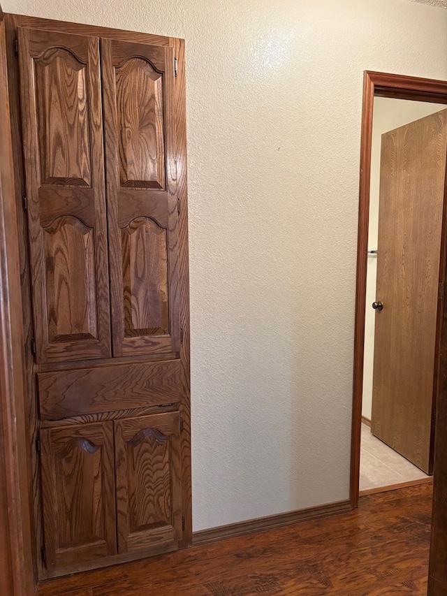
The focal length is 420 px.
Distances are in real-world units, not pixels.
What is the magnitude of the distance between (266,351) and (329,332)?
0.36 meters

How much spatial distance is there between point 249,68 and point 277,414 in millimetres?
1634

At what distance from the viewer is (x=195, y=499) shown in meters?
1.98

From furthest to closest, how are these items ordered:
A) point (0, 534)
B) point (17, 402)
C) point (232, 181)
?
point (232, 181) > point (17, 402) > point (0, 534)

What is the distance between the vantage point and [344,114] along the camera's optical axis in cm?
202

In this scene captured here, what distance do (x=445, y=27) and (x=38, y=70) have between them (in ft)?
6.57

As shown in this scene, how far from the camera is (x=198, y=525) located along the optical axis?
200 cm

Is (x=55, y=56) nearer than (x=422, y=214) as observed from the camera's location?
Yes

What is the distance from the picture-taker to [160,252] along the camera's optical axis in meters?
1.80

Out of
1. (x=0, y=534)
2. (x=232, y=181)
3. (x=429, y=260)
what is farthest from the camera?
(x=429, y=260)

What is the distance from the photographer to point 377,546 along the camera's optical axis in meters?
1.98

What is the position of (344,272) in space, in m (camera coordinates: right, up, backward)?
(0.62, 0.13, -2.13)

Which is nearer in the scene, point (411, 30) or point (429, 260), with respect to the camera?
point (411, 30)

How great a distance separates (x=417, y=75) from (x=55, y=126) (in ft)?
5.87

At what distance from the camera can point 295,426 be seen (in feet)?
6.98

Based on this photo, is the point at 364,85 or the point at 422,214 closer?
the point at 364,85

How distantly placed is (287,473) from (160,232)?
4.49 feet

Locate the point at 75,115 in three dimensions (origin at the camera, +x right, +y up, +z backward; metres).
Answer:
(-0.58, 0.72, -1.63)

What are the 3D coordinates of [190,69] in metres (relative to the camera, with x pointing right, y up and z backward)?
(-0.14, 0.98, -1.78)

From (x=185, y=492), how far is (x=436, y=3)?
269cm

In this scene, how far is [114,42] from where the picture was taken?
1635mm

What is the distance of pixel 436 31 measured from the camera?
2131 mm

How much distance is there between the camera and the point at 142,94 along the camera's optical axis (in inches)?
66.8
